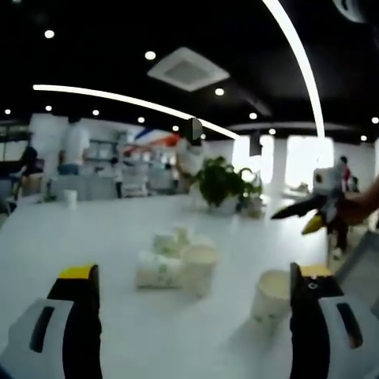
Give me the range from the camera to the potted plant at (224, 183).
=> about 83.5 cm
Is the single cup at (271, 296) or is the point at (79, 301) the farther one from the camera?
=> the single cup at (271, 296)
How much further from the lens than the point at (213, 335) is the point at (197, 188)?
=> about 80.8 cm
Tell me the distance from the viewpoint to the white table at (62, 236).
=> about 41.2 cm
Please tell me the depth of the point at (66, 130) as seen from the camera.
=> about 179.2 cm
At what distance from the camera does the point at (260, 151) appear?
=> about 209.9 cm
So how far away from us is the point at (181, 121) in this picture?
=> about 623.8 cm
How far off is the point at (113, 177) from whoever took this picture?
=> about 115.6 cm
